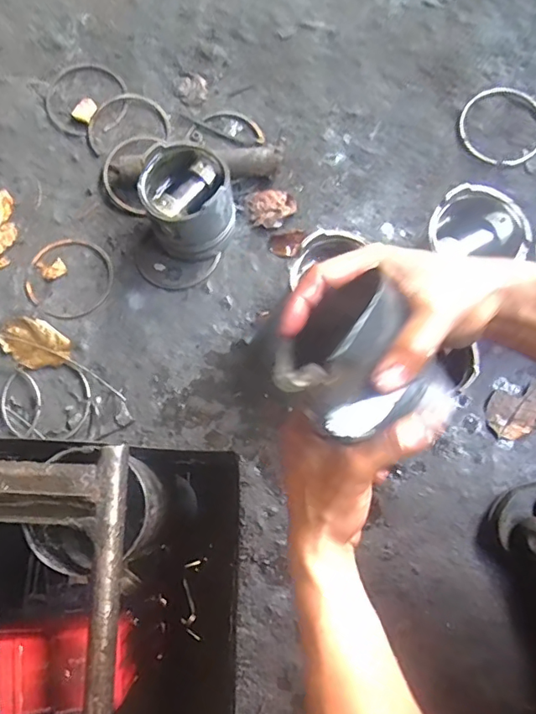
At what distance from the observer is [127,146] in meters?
0.65

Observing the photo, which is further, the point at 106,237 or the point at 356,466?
the point at 106,237

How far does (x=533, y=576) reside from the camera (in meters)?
0.51

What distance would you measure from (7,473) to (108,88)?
1.727 feet

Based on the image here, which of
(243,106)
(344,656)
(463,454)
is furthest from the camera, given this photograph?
(243,106)

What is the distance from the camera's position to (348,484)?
32.6 cm

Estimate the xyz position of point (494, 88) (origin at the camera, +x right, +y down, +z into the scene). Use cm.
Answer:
(26.5, -31.3, 67.7)

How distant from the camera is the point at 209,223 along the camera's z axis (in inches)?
21.99

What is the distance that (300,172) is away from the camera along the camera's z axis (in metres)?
0.65

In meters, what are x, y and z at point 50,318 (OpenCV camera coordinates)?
(-0.245, -0.041, 0.579)

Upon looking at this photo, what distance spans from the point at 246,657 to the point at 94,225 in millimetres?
508

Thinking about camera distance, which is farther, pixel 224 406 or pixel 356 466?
pixel 224 406

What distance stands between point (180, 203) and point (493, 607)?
51.6cm

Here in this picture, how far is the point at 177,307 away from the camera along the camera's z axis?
1.939 ft

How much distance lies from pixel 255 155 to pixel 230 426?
12.22 inches

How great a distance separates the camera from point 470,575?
0.52 metres

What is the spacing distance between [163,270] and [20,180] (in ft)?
0.70

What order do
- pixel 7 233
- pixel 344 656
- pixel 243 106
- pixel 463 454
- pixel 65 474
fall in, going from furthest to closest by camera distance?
1. pixel 243 106
2. pixel 7 233
3. pixel 463 454
4. pixel 65 474
5. pixel 344 656

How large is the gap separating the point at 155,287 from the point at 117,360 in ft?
0.32

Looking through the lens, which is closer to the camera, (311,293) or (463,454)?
(311,293)

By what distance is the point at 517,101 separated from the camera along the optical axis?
0.67 meters

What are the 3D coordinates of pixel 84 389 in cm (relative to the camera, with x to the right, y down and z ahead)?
(-20.2, 3.6, 55.8)

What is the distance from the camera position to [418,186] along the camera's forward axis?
646mm
